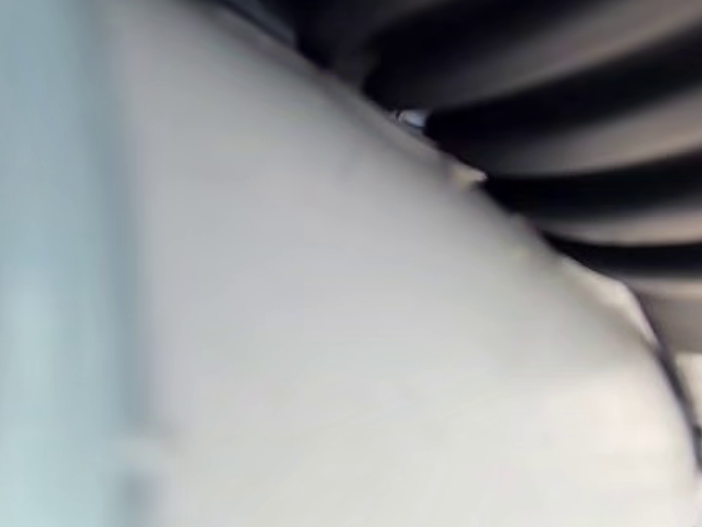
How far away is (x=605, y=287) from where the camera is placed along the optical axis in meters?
0.077

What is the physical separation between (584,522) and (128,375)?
0.071 m

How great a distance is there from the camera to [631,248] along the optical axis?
0.070m

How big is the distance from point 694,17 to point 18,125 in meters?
0.071

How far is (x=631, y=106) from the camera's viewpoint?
5.5 cm

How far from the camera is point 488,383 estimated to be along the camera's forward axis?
6.5 cm

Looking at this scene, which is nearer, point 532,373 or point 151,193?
point 151,193

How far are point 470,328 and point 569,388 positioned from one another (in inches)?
0.78

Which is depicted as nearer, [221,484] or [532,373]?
[221,484]

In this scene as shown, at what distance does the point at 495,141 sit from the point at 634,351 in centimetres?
4.2

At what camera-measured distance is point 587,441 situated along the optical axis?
0.076m

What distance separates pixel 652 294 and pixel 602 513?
0.036 metres

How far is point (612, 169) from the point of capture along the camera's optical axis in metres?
0.062

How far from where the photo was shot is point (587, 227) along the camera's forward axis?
67mm

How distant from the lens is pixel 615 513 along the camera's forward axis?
83mm

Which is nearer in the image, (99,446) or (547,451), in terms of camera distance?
(99,446)

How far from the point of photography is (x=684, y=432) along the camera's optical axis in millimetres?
90

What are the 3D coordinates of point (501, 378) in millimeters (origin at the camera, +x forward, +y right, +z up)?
(66, 20, -15)

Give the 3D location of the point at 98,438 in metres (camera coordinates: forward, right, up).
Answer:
(0.046, -0.024, -0.017)

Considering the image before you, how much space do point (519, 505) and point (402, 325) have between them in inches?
1.27

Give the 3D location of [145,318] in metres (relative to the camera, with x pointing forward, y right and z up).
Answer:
(0.046, -0.020, -0.005)
